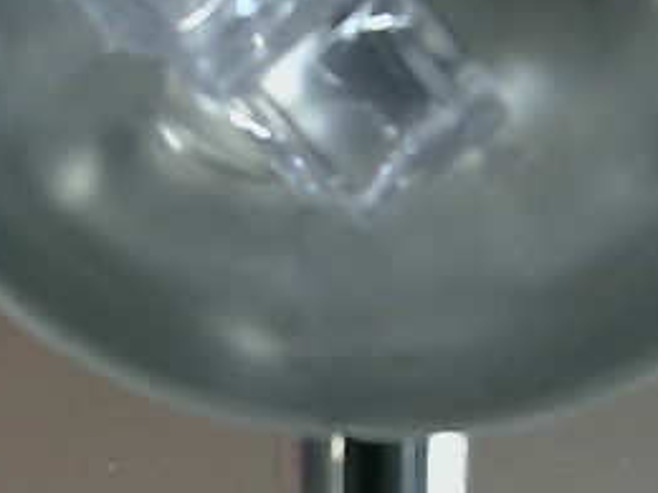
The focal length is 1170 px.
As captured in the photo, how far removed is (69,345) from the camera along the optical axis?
0.874 feet

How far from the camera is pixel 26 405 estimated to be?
0.292m

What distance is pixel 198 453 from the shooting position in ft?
1.002

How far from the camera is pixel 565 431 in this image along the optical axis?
0.319 m

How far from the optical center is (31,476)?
301 mm

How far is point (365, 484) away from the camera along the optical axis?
112mm

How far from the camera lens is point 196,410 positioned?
0.278 meters

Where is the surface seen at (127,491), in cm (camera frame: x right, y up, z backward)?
(-5.4, -6.6, -30.8)

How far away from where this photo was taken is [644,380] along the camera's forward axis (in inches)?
11.95

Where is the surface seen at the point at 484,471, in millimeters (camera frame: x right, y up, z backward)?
(42, -62, -321)

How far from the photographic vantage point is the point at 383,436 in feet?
0.376
